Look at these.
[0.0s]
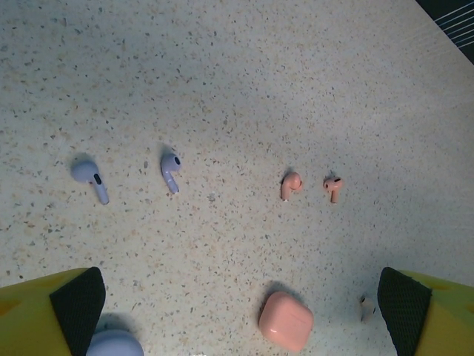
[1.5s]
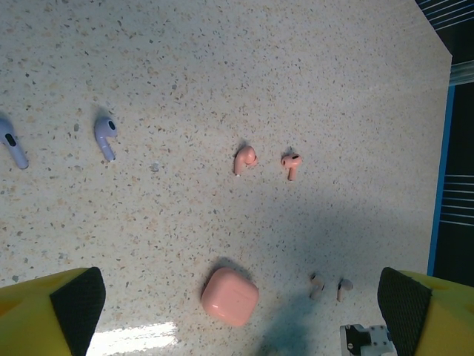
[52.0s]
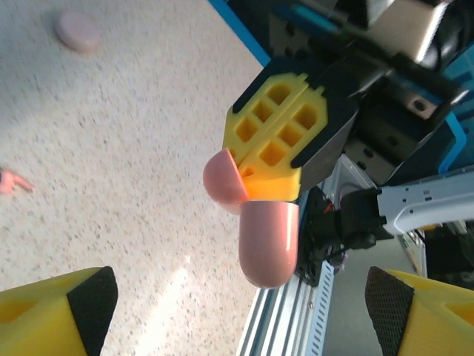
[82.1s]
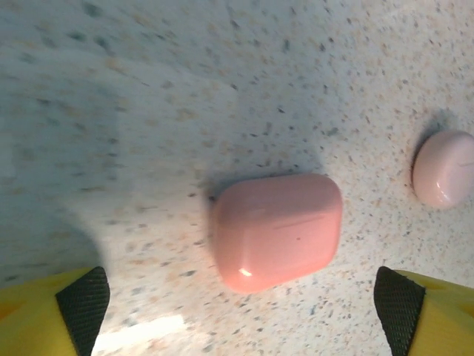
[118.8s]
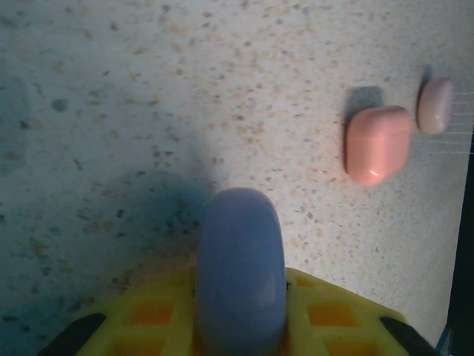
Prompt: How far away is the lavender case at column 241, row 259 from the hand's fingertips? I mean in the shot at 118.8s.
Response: roughly 35 mm

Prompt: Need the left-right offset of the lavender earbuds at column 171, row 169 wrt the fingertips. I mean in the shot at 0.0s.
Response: left: 56 mm

